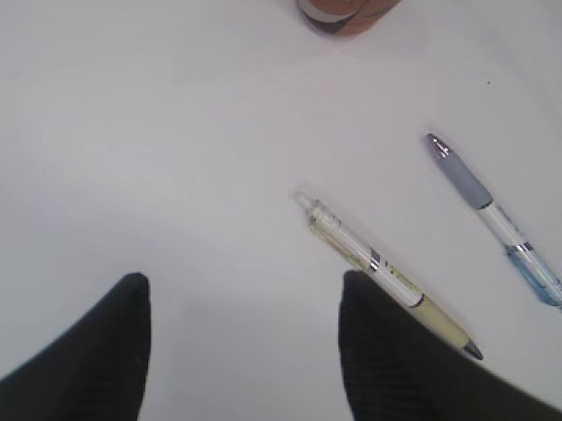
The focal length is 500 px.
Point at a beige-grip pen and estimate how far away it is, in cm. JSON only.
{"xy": [325, 224], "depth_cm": 28.8}
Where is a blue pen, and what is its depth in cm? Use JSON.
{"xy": [534, 268], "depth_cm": 30.9}
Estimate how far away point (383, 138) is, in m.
0.308
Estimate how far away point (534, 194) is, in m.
0.323
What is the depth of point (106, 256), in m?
0.273
